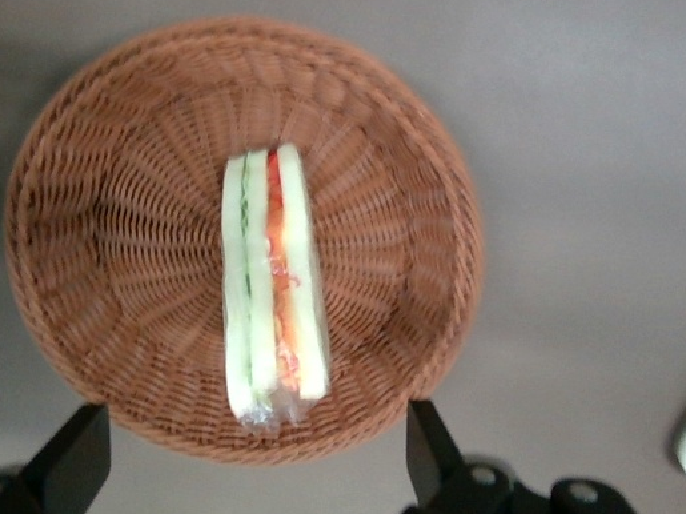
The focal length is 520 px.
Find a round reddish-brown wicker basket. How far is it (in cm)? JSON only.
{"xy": [112, 221], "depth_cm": 35.0}
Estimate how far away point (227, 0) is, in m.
0.32
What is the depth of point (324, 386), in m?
0.26
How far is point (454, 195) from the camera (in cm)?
29.6
